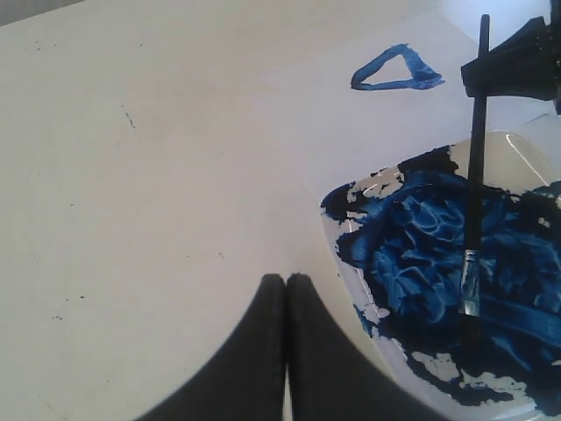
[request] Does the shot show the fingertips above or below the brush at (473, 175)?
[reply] In the shot, the fingertips are below the brush at (473, 175).
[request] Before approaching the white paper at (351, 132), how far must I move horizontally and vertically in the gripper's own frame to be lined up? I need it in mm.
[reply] Move the gripper 77 mm right and 33 mm down.
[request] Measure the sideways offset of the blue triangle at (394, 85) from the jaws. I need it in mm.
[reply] 136 mm right or so.
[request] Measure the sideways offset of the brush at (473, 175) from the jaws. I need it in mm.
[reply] 186 mm right or so.
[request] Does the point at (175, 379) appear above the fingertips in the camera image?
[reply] No.
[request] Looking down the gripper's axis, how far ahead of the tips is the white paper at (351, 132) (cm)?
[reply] About 36.4 cm.
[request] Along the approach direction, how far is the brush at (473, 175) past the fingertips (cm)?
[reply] About 29.7 cm along the axis.
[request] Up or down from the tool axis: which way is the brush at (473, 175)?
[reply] In the tool frame, the vertical direction toward the brush at (473, 175) is down.
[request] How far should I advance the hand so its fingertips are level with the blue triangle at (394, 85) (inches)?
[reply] I'd say 16.7 in.
